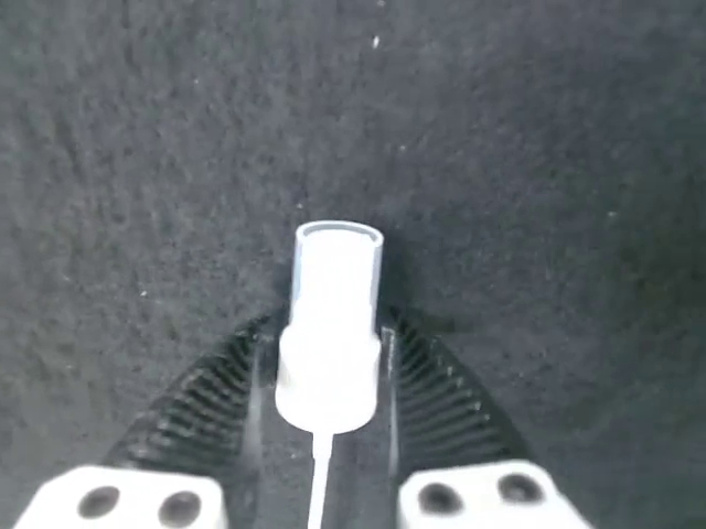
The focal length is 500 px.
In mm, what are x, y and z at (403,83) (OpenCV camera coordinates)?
(11, -33, 94)

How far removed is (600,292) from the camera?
0.11 meters

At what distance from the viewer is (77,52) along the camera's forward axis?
0.309 feet

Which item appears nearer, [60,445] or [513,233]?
[513,233]

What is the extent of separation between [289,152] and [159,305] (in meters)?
0.05

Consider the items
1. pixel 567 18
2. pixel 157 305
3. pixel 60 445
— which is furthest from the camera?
pixel 60 445

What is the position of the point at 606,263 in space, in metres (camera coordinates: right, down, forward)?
(0.055, 0.001, 0.107)

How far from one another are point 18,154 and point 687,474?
0.580 feet

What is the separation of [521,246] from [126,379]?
0.10m

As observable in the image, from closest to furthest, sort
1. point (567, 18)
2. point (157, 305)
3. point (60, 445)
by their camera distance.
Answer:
point (567, 18), point (157, 305), point (60, 445)

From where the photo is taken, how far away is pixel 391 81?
94mm

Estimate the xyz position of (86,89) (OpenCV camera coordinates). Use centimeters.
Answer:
(-5.0, -3.2, 9.7)

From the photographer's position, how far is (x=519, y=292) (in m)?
0.11

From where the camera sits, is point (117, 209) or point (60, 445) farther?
point (60, 445)

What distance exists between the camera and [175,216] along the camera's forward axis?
10.7 centimetres

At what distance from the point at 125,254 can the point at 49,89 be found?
0.04 metres

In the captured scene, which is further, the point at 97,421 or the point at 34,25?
the point at 97,421

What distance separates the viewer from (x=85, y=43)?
0.09 meters

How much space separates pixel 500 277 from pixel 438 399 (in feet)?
0.10

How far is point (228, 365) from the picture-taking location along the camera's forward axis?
103mm

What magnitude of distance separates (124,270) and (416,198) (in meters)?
0.07

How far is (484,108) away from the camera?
95 mm

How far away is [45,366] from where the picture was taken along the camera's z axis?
0.13 metres
